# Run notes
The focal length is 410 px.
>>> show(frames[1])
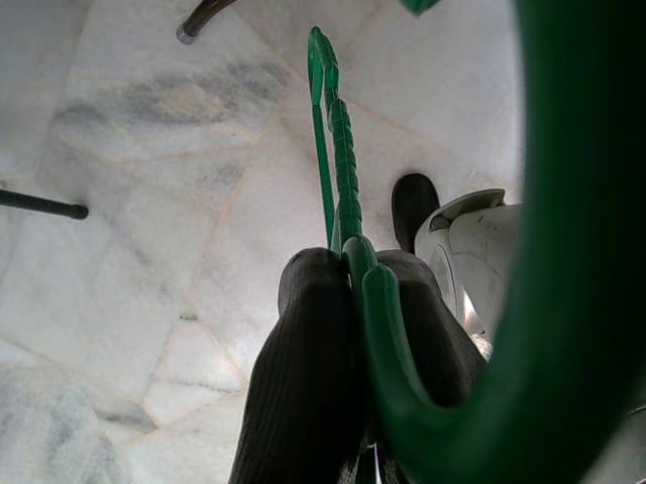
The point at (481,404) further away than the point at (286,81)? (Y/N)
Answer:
N
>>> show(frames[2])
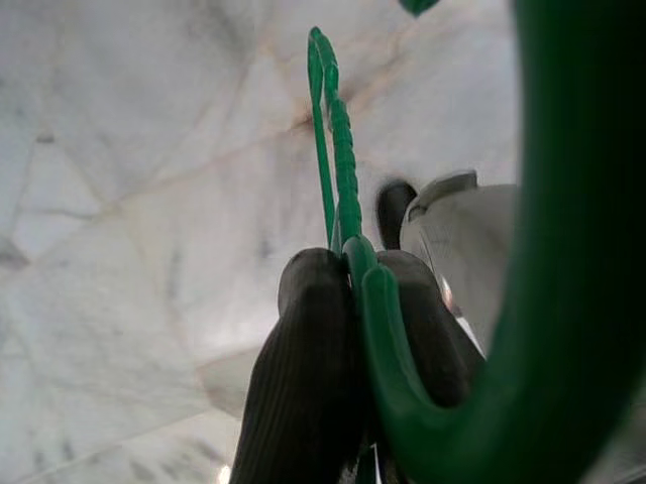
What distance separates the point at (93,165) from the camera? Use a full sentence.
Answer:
Along the camera's viewing axis, the point at (93,165) is 68 centimeters out.
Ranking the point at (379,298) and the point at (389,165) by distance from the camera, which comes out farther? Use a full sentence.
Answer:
Depth comparison of the point at (379,298) and the point at (389,165): the farther is the point at (389,165).
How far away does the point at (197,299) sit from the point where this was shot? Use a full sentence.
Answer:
The picture puts the point at (197,299) at a depth of 70 centimeters.
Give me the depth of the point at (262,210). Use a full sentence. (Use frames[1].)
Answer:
Measured from the camera, the point at (262,210) is 64 centimeters away.
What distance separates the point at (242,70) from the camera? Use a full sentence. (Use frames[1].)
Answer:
Along the camera's viewing axis, the point at (242,70) is 60 centimeters out.
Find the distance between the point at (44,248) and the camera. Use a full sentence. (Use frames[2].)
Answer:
Relative to the camera, the point at (44,248) sits at a depth of 72 centimeters.
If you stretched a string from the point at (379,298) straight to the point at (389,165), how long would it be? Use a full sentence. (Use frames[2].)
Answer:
Measured point to point, the point at (379,298) and the point at (389,165) are 57 centimeters apart.
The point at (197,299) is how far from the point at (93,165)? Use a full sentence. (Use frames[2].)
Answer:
The straight-line distance between the point at (93,165) and the point at (197,299) is 28 centimeters.
